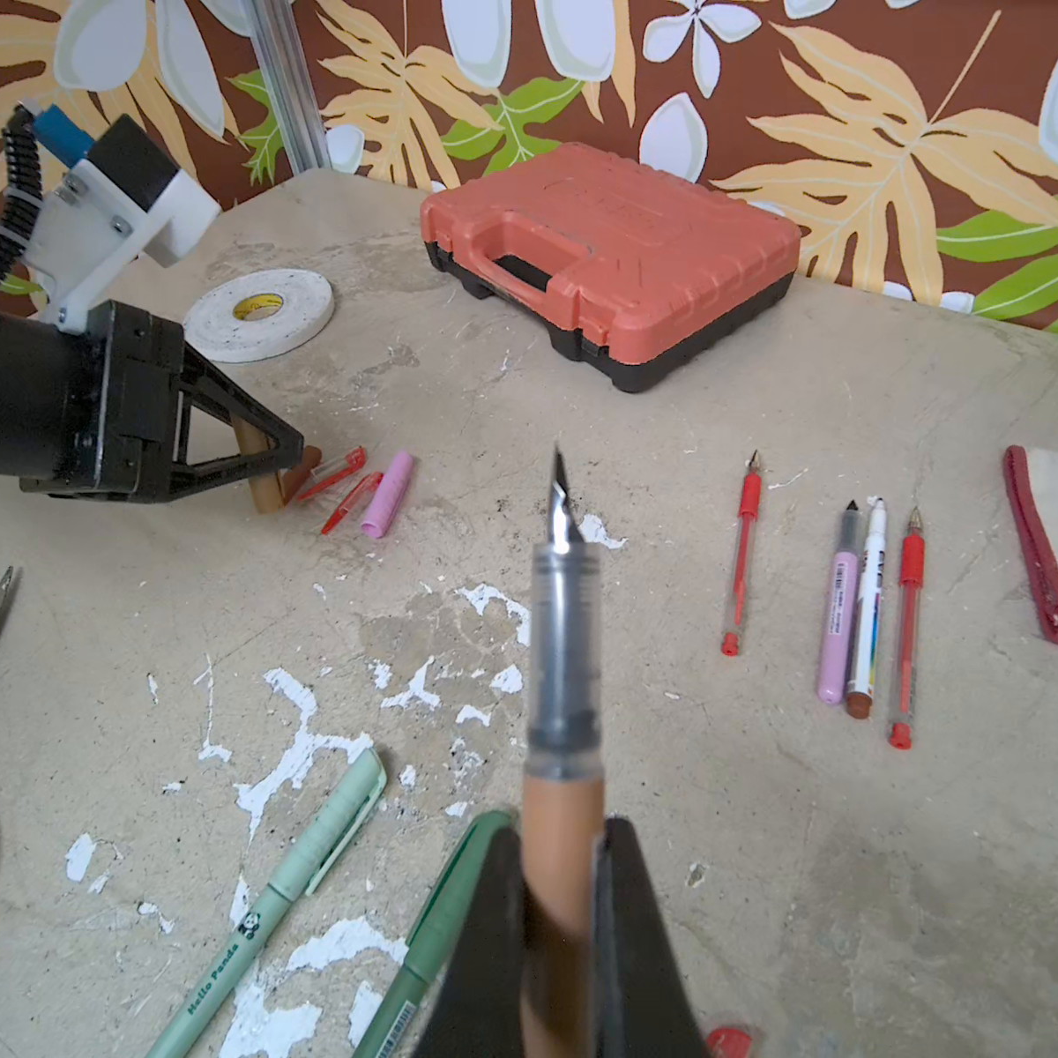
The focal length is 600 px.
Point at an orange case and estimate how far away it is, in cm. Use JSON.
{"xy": [606, 257], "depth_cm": 42.3}
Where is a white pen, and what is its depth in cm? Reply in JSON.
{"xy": [868, 605], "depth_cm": 29.0}
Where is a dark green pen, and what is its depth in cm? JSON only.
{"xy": [419, 953], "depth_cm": 21.2}
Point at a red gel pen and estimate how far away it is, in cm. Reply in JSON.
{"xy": [742, 558], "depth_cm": 31.8}
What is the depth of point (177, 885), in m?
0.24
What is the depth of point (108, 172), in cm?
23.5
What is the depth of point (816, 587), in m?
0.31
